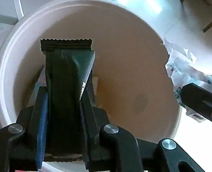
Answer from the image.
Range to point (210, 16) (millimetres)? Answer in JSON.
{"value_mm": 1613}
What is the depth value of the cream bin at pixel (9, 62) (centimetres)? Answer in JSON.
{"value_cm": 20.9}
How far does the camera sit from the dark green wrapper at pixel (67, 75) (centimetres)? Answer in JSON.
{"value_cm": 11.1}
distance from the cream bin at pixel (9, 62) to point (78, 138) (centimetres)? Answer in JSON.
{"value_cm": 16.1}
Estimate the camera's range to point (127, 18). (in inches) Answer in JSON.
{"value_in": 11.4}
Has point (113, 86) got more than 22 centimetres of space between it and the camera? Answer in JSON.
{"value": true}
